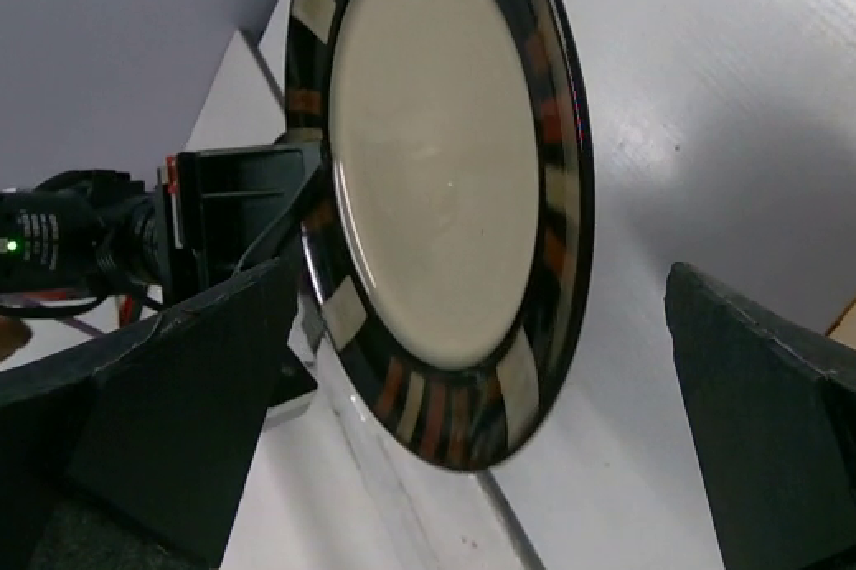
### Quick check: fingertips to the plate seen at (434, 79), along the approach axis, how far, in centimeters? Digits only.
9.6

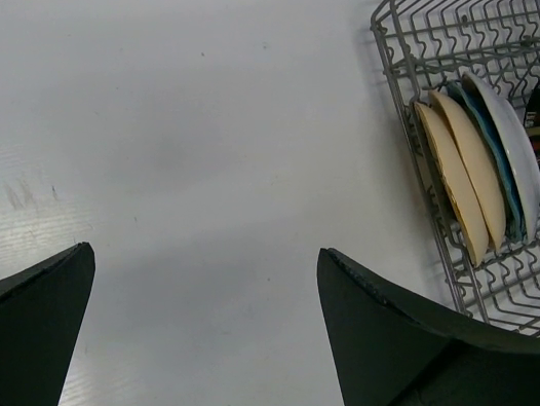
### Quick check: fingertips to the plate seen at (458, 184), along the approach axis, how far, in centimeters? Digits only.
17.7

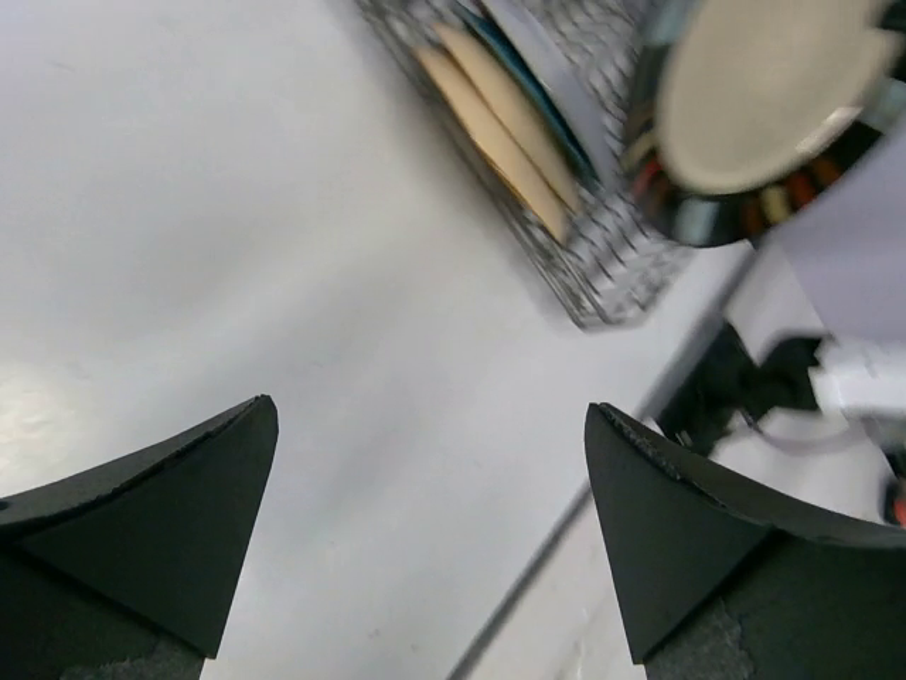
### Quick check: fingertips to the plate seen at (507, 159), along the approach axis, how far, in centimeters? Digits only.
26.4

